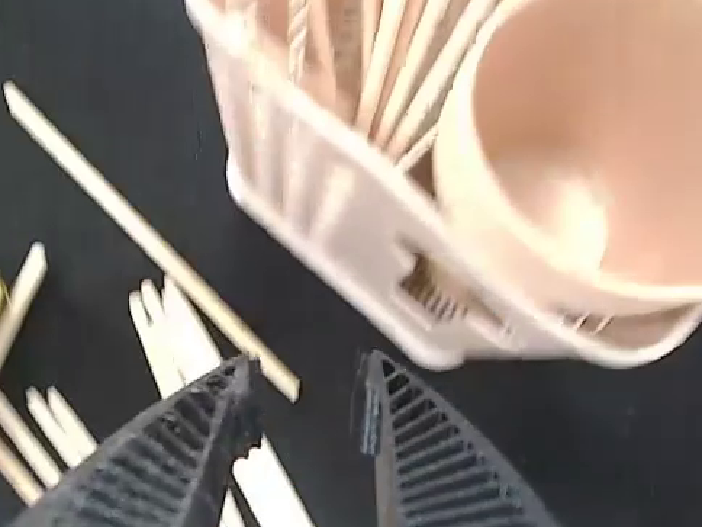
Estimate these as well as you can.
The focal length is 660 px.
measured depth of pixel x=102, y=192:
29.0 cm
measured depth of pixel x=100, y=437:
28.1 cm
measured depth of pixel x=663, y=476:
30.7 cm
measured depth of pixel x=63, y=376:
28.2 cm
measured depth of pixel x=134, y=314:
28.7 cm
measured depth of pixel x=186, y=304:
28.9 cm
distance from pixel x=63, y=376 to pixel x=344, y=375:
12.4 cm
